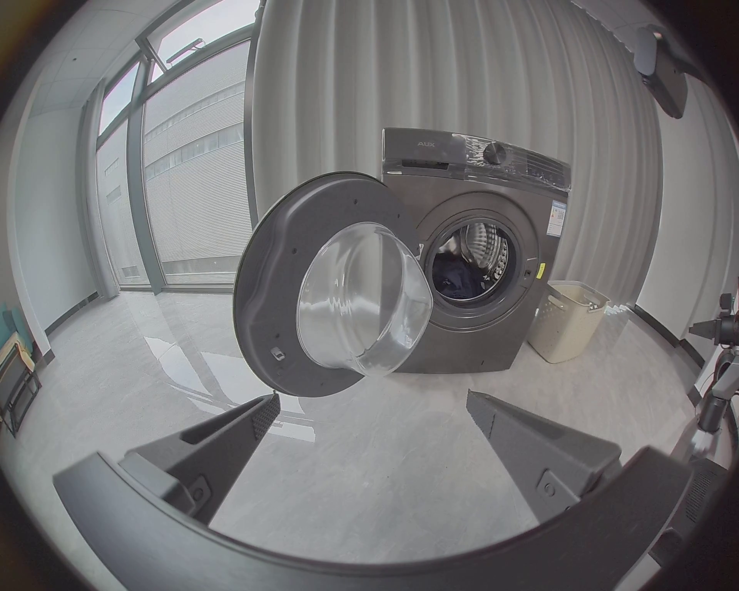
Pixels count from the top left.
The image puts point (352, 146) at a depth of 0.87 m.
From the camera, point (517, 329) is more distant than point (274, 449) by 0.15 m.
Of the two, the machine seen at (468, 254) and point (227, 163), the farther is point (227, 163).
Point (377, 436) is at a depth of 0.55 m.
